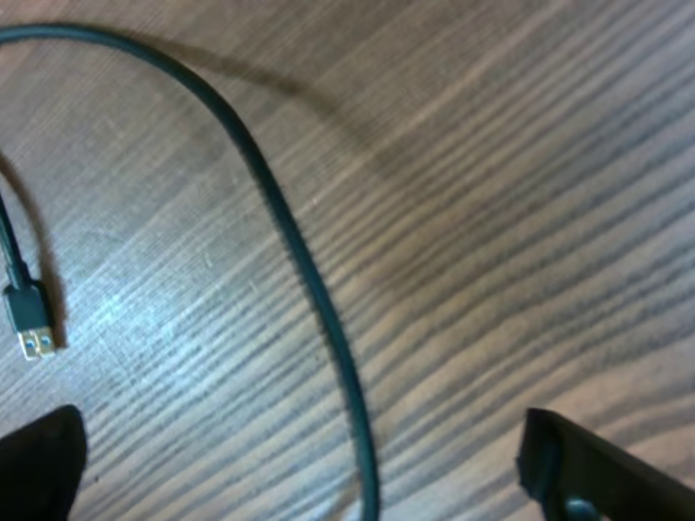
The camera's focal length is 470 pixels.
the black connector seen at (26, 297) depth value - 7 in.
